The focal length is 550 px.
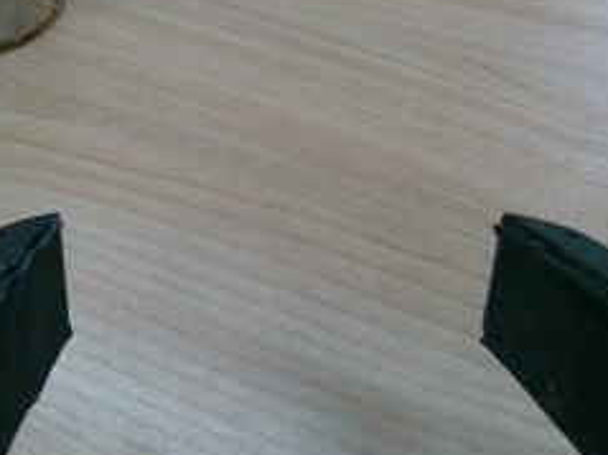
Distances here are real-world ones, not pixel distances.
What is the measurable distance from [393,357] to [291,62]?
120mm

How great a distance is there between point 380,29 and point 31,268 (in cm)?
19.0

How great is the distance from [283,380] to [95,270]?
2.40 inches

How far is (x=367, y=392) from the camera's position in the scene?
14.1cm

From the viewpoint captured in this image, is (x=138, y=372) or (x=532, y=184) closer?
(x=138, y=372)

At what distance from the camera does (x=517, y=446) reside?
0.14 meters

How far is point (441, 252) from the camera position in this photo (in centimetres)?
16.8

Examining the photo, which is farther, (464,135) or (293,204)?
(464,135)

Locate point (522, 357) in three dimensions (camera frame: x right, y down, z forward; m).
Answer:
(0.034, 0.021, 0.094)

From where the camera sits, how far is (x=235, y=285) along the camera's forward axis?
0.15 m

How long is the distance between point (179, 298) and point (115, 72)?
100mm

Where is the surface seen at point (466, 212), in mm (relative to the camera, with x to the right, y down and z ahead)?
(49, -5, 178)

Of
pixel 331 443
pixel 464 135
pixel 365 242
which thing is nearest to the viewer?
pixel 331 443

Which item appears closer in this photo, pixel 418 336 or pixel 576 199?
pixel 418 336

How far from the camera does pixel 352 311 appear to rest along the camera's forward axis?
0.15m

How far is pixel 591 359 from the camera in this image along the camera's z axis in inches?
3.14

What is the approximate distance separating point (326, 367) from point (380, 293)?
2.7 cm

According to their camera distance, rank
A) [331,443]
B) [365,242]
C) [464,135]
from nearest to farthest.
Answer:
1. [331,443]
2. [365,242]
3. [464,135]

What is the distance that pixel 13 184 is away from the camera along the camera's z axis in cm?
16.6

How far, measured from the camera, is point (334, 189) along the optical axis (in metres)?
0.18

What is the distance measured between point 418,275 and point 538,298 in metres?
0.07

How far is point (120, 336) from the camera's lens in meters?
0.14

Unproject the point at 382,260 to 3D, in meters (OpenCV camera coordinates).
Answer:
(0.022, 0.009, 0.164)
